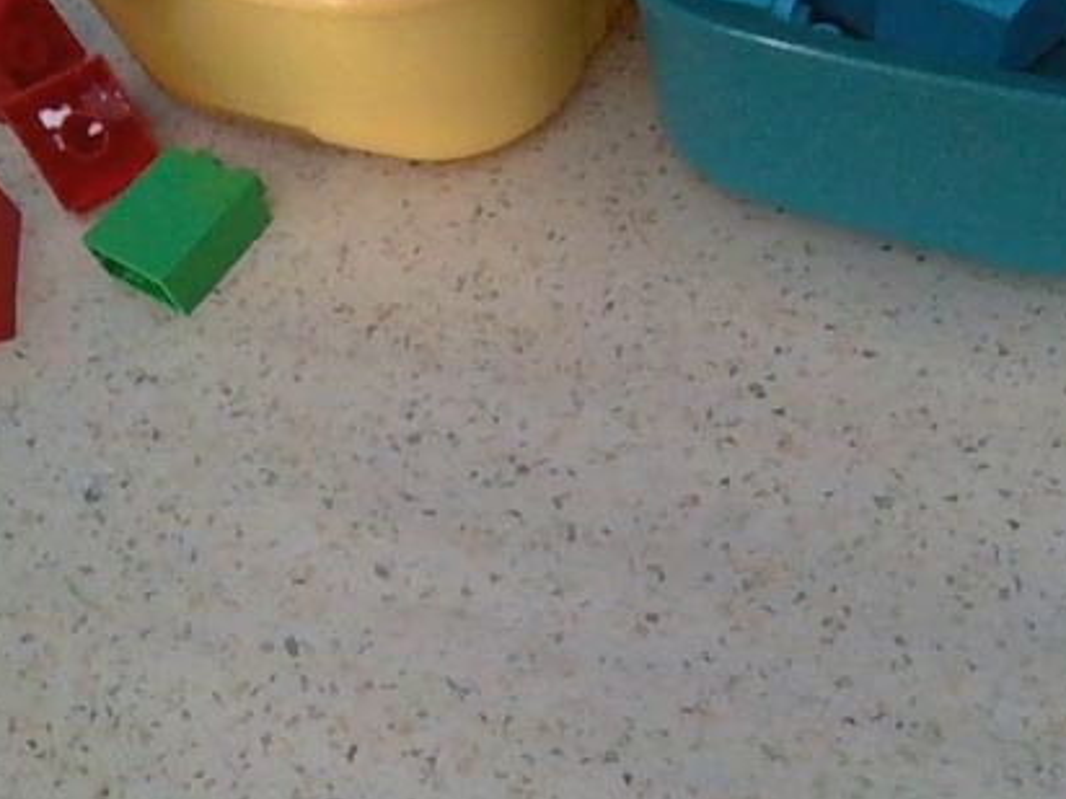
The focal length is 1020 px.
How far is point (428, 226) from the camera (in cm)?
27.5
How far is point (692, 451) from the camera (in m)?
0.237
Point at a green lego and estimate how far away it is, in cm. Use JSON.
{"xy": [182, 226], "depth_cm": 26.7}
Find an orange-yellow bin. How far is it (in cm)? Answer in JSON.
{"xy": [446, 63], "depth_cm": 24.0}
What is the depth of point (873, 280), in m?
0.250
